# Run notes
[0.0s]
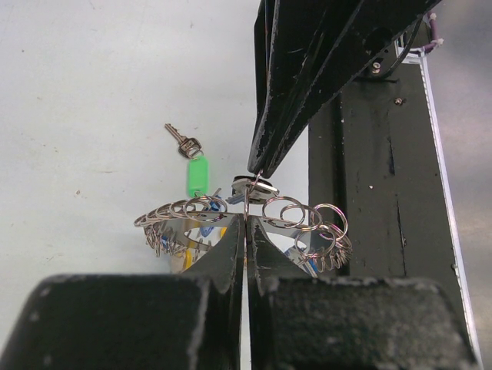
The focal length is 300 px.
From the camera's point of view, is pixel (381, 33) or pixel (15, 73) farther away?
The more distant is pixel (15, 73).
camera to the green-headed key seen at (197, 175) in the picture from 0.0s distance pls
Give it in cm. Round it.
It's roughly 33 cm from the lens.
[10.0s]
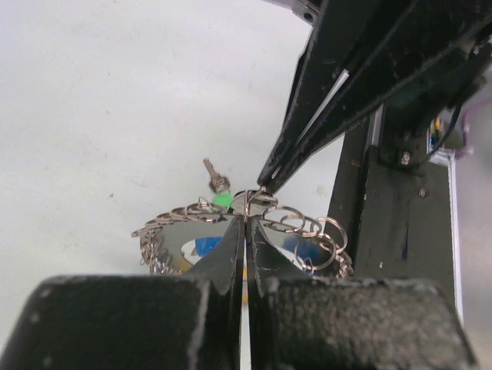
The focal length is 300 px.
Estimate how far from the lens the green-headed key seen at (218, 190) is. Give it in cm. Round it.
Maybe 37 cm.
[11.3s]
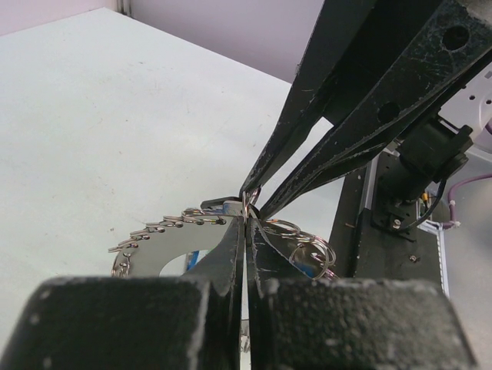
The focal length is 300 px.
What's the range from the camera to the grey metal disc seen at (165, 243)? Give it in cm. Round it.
It's about 18 cm away.
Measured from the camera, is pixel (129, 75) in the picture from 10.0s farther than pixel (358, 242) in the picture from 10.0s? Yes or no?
Yes
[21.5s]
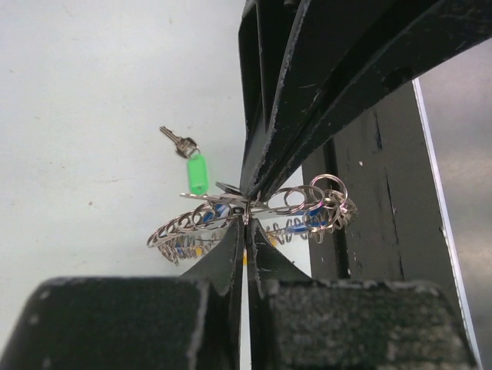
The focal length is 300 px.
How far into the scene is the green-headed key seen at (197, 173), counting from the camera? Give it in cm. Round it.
35 cm.
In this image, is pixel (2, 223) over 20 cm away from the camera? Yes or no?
Yes
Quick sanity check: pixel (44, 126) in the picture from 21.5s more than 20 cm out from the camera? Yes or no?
Yes
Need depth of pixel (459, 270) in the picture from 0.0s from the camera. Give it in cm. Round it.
31 cm, roughly.
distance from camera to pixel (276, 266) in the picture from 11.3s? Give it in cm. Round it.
The camera is 9 cm from pixel (276, 266) in the picture from 11.3s.
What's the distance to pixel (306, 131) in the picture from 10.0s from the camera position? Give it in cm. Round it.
Its depth is about 13 cm.
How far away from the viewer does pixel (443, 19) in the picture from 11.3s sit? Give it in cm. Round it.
The depth is 10 cm.
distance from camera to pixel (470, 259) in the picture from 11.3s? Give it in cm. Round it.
It's about 45 cm away.
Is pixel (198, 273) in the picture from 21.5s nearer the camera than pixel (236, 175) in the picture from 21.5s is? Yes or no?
Yes
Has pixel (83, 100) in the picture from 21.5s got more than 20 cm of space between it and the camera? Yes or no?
Yes
